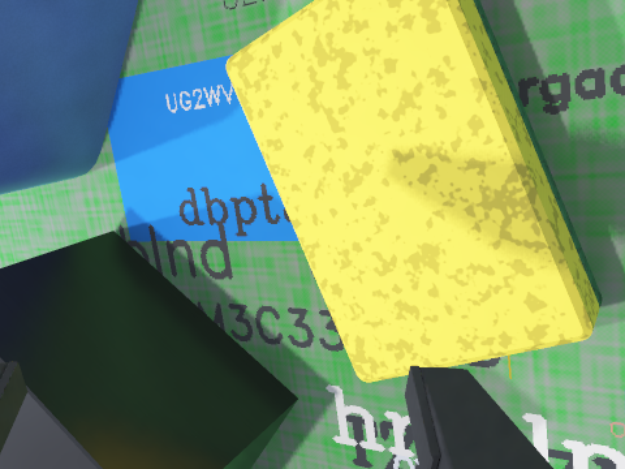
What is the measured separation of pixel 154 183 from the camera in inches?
9.91

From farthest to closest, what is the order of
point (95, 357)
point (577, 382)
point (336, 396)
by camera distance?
point (336, 396) > point (95, 357) > point (577, 382)

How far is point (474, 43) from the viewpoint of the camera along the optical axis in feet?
0.506

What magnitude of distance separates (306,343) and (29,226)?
0.161m

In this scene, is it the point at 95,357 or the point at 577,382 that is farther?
the point at 95,357

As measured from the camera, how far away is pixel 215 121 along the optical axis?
0.228 meters

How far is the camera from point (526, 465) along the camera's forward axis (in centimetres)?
8.4

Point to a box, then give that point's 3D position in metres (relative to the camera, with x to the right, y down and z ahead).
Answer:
(107,364), at (-0.072, 0.045, 0.212)

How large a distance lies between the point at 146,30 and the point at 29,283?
0.344 ft

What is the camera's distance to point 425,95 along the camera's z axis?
16.2cm

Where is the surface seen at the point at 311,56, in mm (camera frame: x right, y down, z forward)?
(0, -50, 175)

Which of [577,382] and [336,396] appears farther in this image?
[336,396]

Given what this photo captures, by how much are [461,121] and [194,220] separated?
0.124m

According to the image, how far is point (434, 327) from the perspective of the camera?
0.178m

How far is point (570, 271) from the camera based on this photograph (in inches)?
6.23

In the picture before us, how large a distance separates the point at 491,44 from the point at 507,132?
0.091 feet

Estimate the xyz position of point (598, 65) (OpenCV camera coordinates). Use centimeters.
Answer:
(7.4, -4.4, 16.3)

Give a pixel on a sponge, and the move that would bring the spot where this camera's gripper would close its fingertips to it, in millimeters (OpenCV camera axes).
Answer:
[414, 184], offset (44, -37, 68)

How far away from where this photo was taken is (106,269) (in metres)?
0.249
